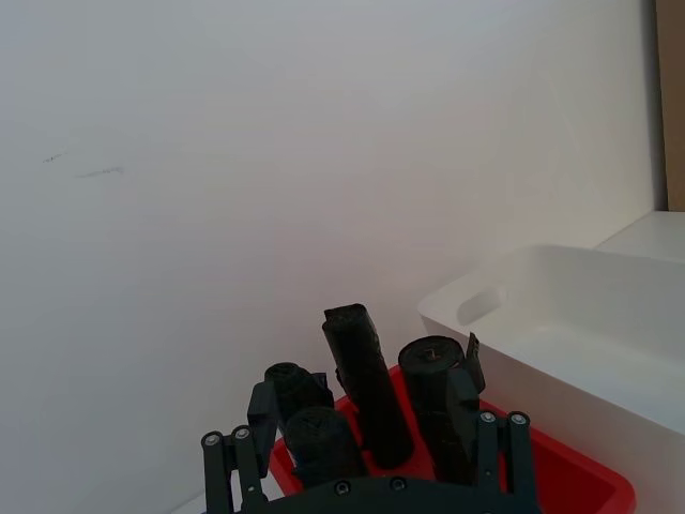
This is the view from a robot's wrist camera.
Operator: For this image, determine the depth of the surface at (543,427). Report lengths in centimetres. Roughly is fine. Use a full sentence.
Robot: The surface at (543,427) is at a depth of 34cm.
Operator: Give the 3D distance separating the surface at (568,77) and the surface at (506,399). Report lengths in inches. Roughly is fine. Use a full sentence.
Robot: As the crow flies, the surface at (568,77) to the surface at (506,399) is 20in.
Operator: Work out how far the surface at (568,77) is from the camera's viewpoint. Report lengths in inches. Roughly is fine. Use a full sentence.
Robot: The camera is separated from the surface at (568,77) by 25in.
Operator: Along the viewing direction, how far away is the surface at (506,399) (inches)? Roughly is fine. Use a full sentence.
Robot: Relative to the camera, the surface at (506,399) sits at a depth of 14in.
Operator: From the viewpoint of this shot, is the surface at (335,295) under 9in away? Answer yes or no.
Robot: No
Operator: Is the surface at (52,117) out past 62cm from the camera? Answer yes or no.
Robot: No
